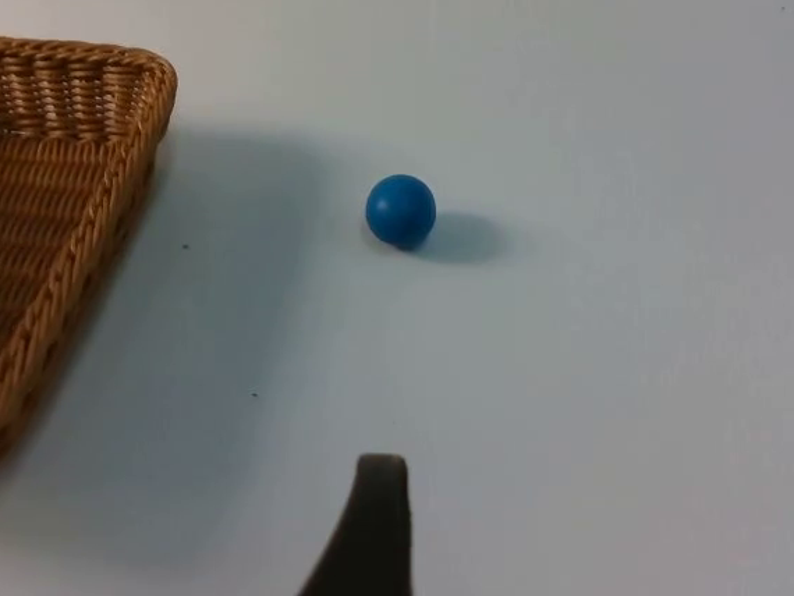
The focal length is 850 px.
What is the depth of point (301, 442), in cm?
43.8
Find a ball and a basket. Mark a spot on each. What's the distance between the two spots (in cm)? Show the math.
Ball: at (400, 208), depth ≈ 49.6 cm
Basket: at (16, 208), depth ≈ 53.6 cm
Difference in the image plane ≈ 23.9 cm
Depth difference = 53.6 - 49.6 = 4.0 cm
Distance = √(difference in the image plane² + depth difference²) = √(23.9² + 4.0²) = 24.2 cm
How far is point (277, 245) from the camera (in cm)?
52.9
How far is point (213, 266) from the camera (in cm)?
51.8
